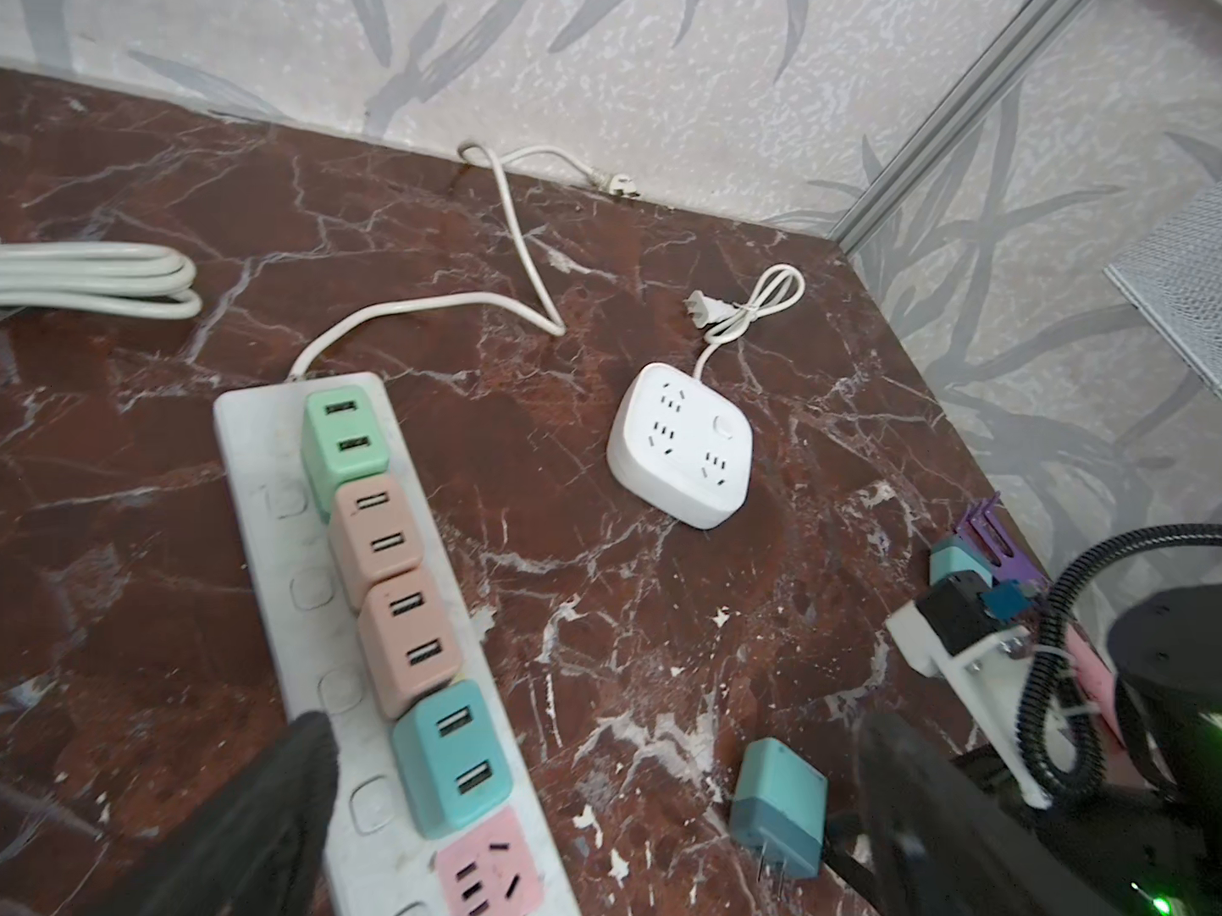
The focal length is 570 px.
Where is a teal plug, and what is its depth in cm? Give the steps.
Pixel: (778, 812)
Opposite edges: (734, 800), (824, 814)
Apparent span = sqrt((824 - 734)^2 + (814 - 800)^2) = 91 px
Real span: about 4.7 cm
Depth = focal length * real span / apparent span = 570 * 4.7 / 91 = 29.4 cm
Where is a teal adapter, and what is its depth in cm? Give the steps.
Pixel: (445, 742)
Opposite edges: (400, 778), (498, 741)
Apparent span = sqrt((498 - 400)^2 + (778 - 741)^2) = 105 px
Real span: about 3.7 cm
Depth = focal length * real span / apparent span = 570 * 3.7 / 105 = 20.1 cm
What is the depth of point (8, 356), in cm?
27.2
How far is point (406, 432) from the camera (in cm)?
34.0
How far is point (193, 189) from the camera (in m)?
0.367
